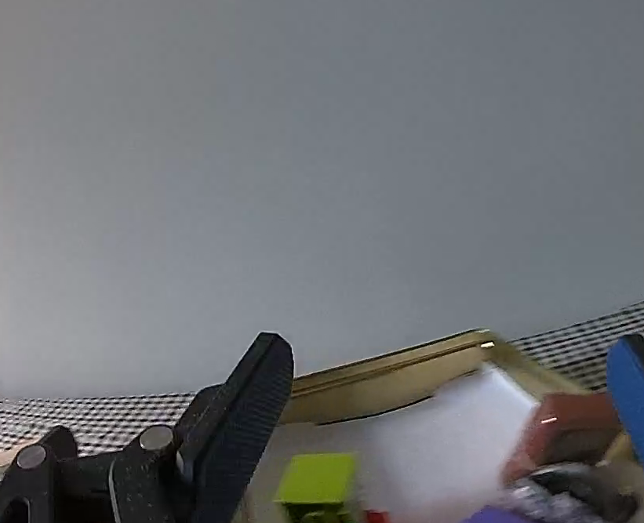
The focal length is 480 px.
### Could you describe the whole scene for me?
A plain grey surface fills most of the view, with a strip of black-and-white checked pattern running below it. At the bottom is a gold-edged container with a white interior, holding a bright green block, something reddish-brown, and bits of red and purple. A black gripper finger sticks up on the left, and a blue piece shows at the right edge.

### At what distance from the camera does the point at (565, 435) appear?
From the look of it, the point at (565, 435) is 19.9 cm from the camera.

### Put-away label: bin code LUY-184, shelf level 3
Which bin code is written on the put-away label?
LUY-184

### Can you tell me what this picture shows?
A black gripper finger reaches in beside a gold-rimmed tray or box with a white inside that holds several colourful items, with a plain grey surface behind.

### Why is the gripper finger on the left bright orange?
It isn't orange; the gripper finger on the left is black.

